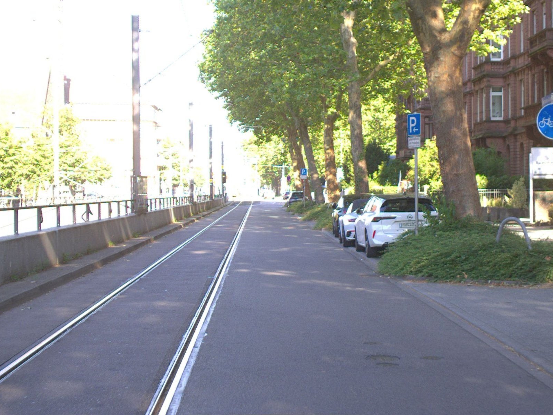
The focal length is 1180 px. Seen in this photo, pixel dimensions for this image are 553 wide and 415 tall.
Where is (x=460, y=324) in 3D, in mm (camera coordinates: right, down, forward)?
(2098, 1319, 13505)

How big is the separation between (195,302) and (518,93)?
62.2 meters

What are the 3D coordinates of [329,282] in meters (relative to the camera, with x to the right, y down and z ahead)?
(0.85, 1.21, 19.19)

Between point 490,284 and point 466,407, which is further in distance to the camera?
point 490,284

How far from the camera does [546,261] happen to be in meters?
18.1

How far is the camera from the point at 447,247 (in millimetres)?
19691

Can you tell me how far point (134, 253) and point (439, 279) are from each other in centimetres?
1007

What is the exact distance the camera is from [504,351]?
37.2 feet

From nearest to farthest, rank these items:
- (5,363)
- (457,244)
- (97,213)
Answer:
(5,363) < (457,244) < (97,213)

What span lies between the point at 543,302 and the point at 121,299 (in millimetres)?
5674

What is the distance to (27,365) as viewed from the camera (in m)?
10.4

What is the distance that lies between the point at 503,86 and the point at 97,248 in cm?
5368

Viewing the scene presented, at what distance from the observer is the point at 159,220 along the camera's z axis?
1571 inches

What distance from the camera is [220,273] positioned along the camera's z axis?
2113cm

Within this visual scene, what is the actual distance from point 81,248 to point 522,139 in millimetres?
53453

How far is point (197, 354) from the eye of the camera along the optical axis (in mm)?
10737

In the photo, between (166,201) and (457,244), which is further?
(166,201)

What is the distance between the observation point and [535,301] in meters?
15.6

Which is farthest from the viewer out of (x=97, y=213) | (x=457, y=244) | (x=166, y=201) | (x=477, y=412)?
(x=166, y=201)

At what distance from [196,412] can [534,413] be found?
2.35 metres

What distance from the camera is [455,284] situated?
61.5 ft

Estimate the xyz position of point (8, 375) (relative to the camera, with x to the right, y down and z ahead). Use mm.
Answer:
(-2186, 1357, 9650)

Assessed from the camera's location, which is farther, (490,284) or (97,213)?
(97,213)
